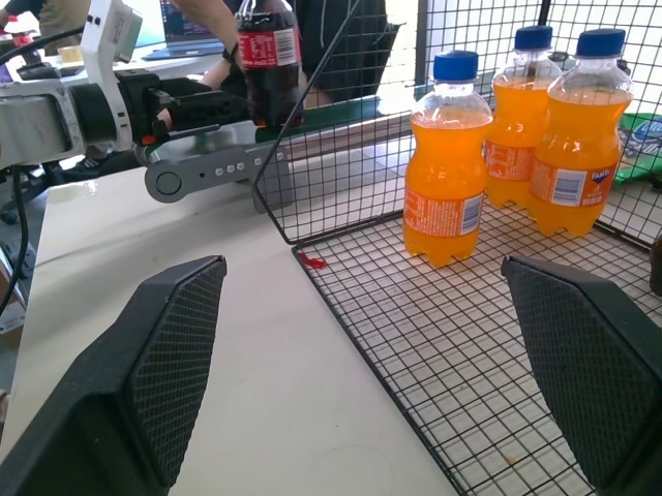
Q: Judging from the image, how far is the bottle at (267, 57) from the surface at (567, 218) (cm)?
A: 31.6 centimeters
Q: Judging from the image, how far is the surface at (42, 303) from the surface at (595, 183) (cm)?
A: 47.0 centimeters
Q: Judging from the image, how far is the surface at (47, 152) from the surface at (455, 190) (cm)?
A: 31.7 centimeters
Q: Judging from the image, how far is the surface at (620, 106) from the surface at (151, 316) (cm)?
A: 36.5 centimeters
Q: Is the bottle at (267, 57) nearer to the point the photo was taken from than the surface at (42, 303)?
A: no
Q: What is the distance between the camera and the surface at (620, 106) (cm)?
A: 30.6 centimeters
